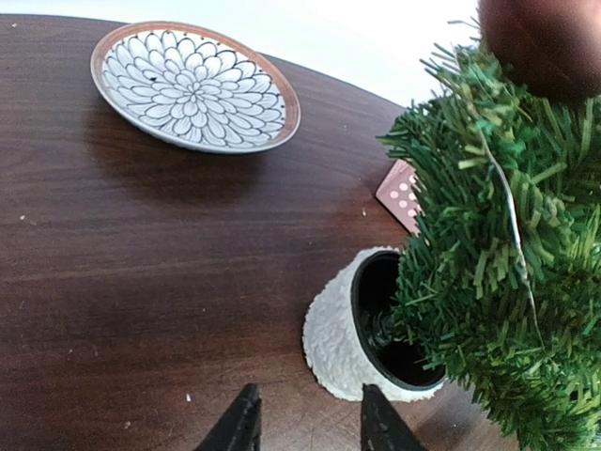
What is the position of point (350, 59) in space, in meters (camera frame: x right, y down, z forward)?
(0.077, -0.325, 0.522)

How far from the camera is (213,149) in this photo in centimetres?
21.1

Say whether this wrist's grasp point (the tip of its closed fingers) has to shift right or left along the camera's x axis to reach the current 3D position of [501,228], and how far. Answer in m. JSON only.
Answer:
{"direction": "right", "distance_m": 0.055}

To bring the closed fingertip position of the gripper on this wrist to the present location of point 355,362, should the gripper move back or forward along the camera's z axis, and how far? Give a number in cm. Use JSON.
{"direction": "forward", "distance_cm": 7.5}

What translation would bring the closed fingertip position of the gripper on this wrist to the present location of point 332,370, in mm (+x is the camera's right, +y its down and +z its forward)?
(14, 32, 93)

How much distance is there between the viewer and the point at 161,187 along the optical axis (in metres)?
0.215

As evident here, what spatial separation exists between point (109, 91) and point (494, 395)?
304 millimetres

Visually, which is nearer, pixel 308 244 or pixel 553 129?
pixel 553 129

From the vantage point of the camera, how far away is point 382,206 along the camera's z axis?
365 mm

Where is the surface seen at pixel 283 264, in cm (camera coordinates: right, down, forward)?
(-2.0, 2.3, 24.2)

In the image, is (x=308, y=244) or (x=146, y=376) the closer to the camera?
(x=146, y=376)

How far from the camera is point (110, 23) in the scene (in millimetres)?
274

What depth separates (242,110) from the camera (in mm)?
299

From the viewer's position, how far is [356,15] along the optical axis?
437mm

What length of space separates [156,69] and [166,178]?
134 mm

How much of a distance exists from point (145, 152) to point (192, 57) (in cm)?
15.0

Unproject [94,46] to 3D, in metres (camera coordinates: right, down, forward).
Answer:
(-0.229, -0.201, 0.242)

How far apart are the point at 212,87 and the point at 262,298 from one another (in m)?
0.219

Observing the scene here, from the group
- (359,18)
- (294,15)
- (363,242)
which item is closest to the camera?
(363,242)

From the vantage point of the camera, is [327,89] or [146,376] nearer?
[146,376]

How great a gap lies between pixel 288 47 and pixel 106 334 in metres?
0.486

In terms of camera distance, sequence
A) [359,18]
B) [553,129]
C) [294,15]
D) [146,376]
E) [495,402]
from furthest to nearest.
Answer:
1. [359,18]
2. [294,15]
3. [146,376]
4. [495,402]
5. [553,129]

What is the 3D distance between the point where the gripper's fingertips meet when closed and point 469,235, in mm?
75

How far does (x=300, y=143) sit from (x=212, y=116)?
0.106 m

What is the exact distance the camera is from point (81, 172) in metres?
0.181

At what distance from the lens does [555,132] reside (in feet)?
0.210

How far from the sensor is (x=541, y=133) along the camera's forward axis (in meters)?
0.068
